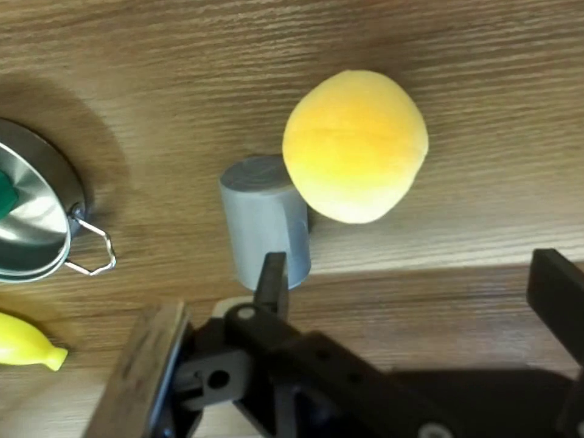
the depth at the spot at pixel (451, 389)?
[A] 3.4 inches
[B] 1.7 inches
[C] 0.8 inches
[A] 3.4 inches

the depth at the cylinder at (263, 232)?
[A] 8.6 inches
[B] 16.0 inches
[A] 8.6 inches

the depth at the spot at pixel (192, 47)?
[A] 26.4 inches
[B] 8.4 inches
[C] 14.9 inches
[B] 8.4 inches

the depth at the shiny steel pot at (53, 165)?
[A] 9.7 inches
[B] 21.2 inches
[A] 9.7 inches

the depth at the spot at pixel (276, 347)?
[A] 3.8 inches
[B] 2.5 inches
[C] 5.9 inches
[A] 3.8 inches

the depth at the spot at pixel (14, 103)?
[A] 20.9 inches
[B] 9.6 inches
[B] 9.6 inches

